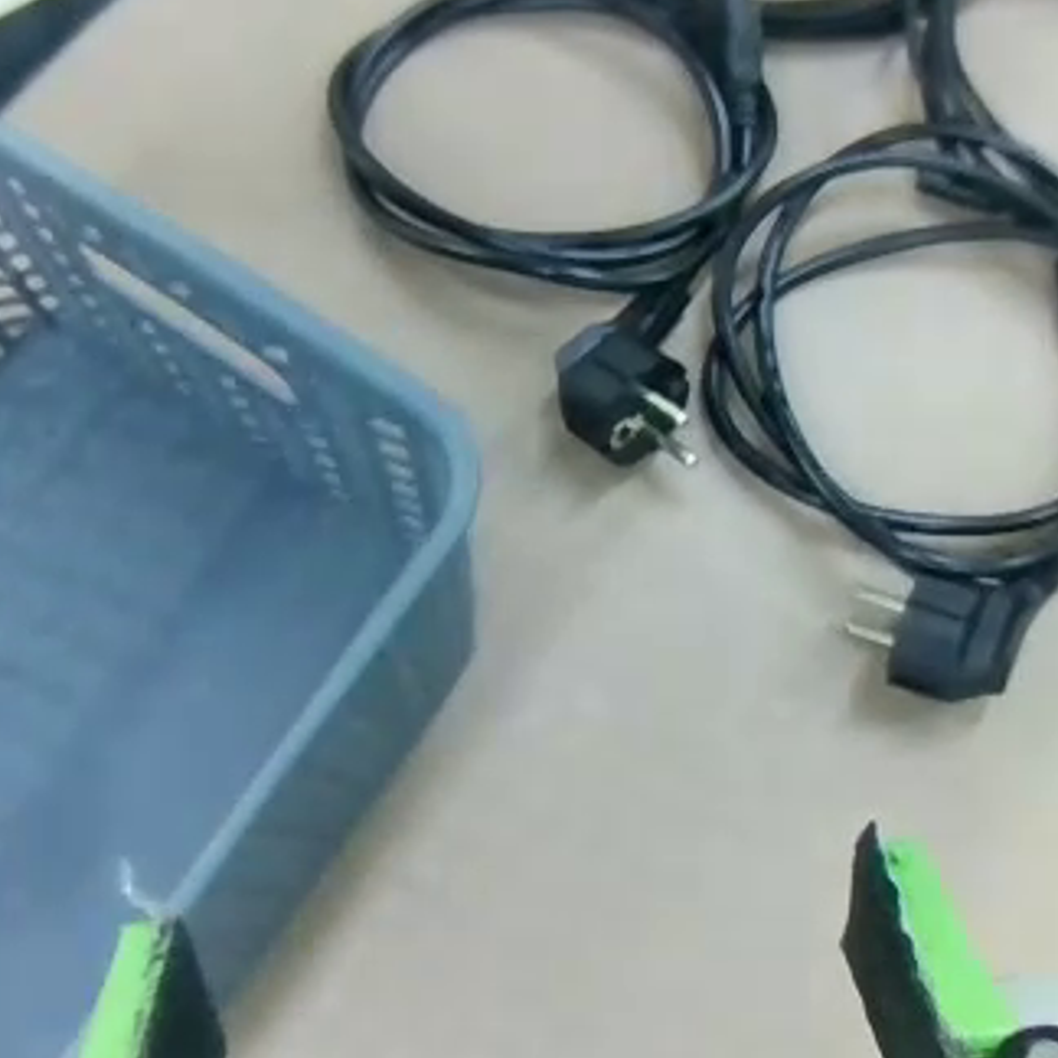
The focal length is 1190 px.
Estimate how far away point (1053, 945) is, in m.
0.331
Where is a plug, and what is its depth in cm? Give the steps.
Location: (951, 635)
Edges: (938, 700), (947, 579)
Size in the image = √((947 − 938)² + (700 − 579)²) = 121 px
Physical size ≈ 3.5 cm
Depth = focal length × physical size ÷ size in the image = 1190 × 3.5 ÷ 121 = 34.4 cm
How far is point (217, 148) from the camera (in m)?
0.412
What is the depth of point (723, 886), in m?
0.341
